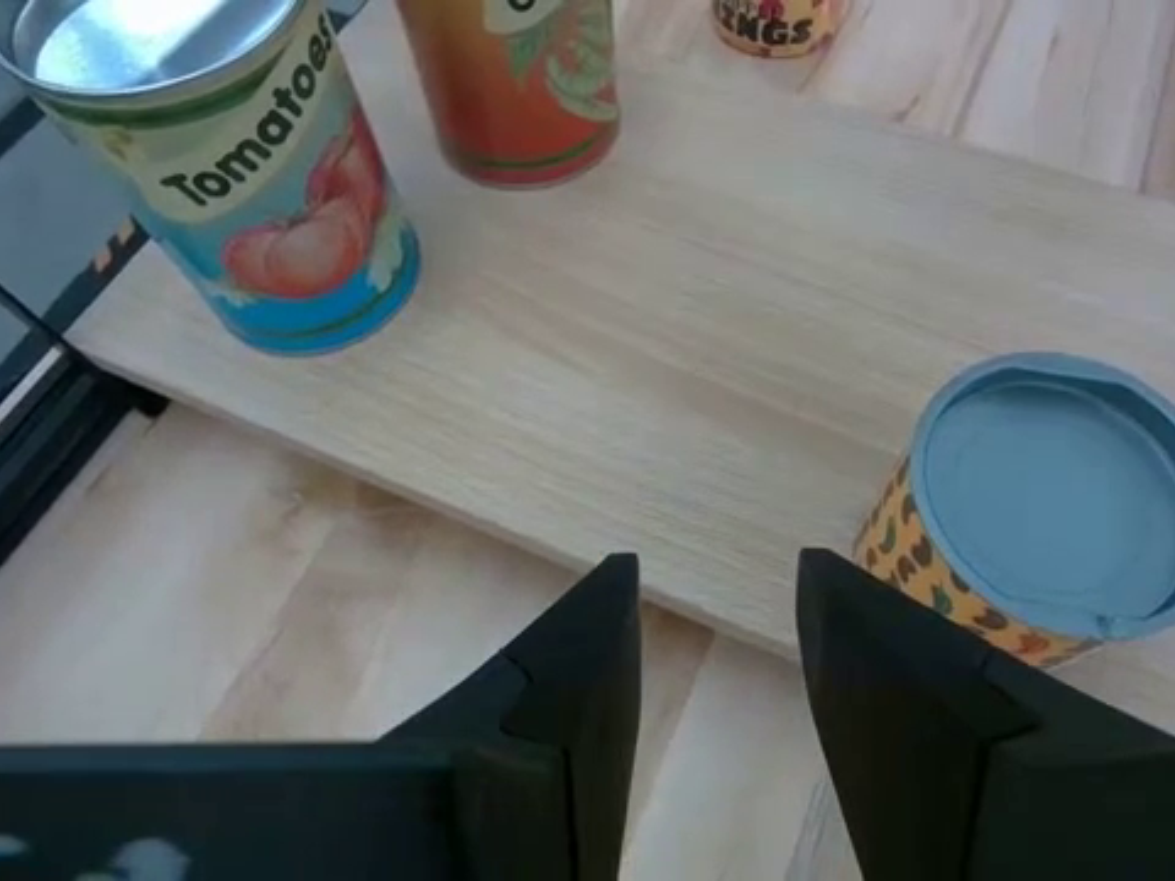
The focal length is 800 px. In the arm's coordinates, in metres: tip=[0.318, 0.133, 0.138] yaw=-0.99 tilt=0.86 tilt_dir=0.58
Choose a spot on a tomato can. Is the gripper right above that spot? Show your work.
Tomato can: at (515, 57)
Where the gripper would land: (680, 750)
Offset right in the image ≈ -0.049 m
Offset up in the image ≈ 0.188 m
Image right, in the arm's axes = (cos(yaw), sin(yaw)) = (cos(-0.99), sin(-0.99)) = (0.549, -0.836)
Image up, in the arm's axes = (-sin(yaw), cos(yaw)) = (0.836, 0.549)
Move = offset right × image right + offset up × image up = -0.049 × (0.549, -0.836) + 0.188 × (0.836, 0.549) = (0.130, 0.144) m
Target = tip + move = (0.318, 0.133) + (0.130, 0.144) = (0.448, 0.277) m
Distance to move = √(0.130² + 0.144²) = 0.194 m
Lined up (within 0.02 m)? 0.194 ≥ 0.02, so no
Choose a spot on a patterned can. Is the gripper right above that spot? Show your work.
Patterned can: at (1046, 527)
Where the gripper would land: (680, 750)
Offset right in the image ≈ 0.075 m
Offset up in the image ≈ 0.030 m
Image right, in the arm's axes = (cos(yaw), sin(yaw)) = (cos(-0.99), sin(-0.99)) = (0.549, -0.836)
Image up, in the arm's axes = (-sin(yaw), cos(yaw)) = (0.836, 0.549)
Move = offset right × image right + offset up × image up = 0.075 × (0.549, -0.836) + 0.030 × (0.836, 0.549) = (0.066, -0.046) m
Target = tip + move = (0.318, 0.133) + (0.066, -0.046) = (0.384, 0.087) m
Distance to move = √(0.066² + (-0.046)²) = 0.080 m
Lined up (within 0.02 m)? 0.080 ≥ 0.02, so no
